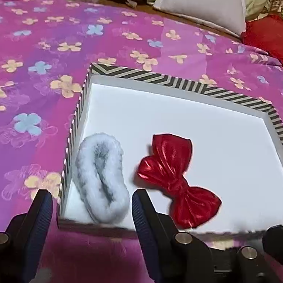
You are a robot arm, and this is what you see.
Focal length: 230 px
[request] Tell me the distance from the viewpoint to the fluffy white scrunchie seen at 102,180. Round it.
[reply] approx. 7 inches
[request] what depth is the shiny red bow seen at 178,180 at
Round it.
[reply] approx. 9 inches
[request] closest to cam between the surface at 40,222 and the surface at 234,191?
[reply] the surface at 40,222
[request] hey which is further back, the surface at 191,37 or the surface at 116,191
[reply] the surface at 191,37
